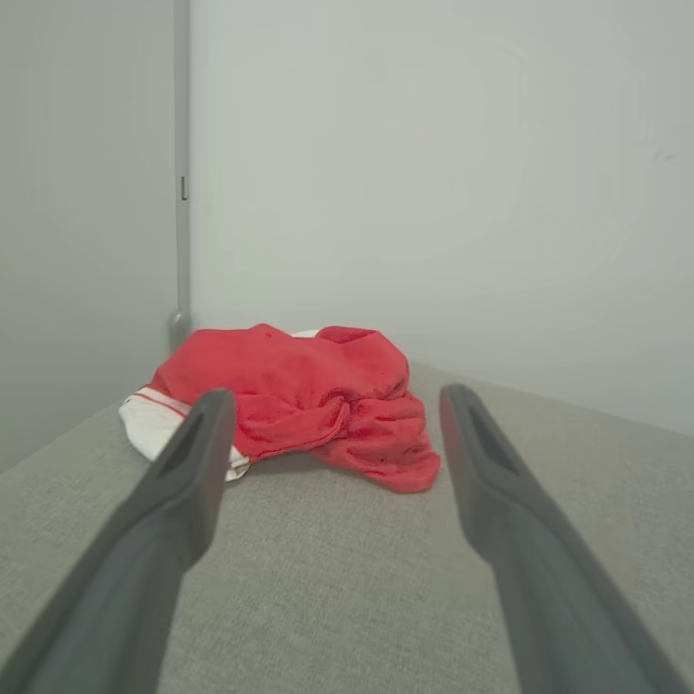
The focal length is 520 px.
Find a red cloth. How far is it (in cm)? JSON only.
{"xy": [326, 401], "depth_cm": 36.7}
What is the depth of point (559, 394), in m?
0.728
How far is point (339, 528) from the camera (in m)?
0.311
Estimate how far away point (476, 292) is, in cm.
71.8
